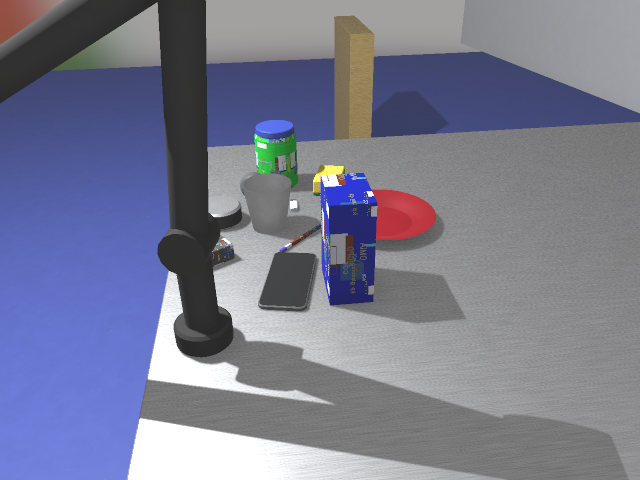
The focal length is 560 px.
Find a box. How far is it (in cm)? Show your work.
Location: (348, 238)
Opposite edges: (348, 174), (350, 303)
Size in the image = sqrt((350 - 348)**2 + (303 - 174)**2) = 129 px
True size ~ 19.3 cm
Depth = focal length * true size / size in the image = 560 * 19.3 / 129 = 83.8 cm
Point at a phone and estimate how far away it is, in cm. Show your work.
Location: (288, 282)
Opposite edges: (266, 277), (310, 285)
Size in the image = sqrt((310 - 266)**2 + (285 - 277)**2) = 45 px
True size ~ 7.5 cm
Depth = focal length * true size / size in the image = 560 * 7.5 / 45 = 93.3 cm
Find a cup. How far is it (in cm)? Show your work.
Location: (267, 205)
Opposite edges: (266, 173), (266, 233)
Size in the image = 233 - 173 = 60 px
True size ~ 11.6 cm
Depth = focal length * true size / size in the image = 560 * 11.6 / 60 = 108.3 cm
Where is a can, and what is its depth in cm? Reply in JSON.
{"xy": [225, 211], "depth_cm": 103.4}
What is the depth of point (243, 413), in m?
0.663
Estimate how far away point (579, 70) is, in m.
4.246
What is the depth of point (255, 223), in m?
1.023
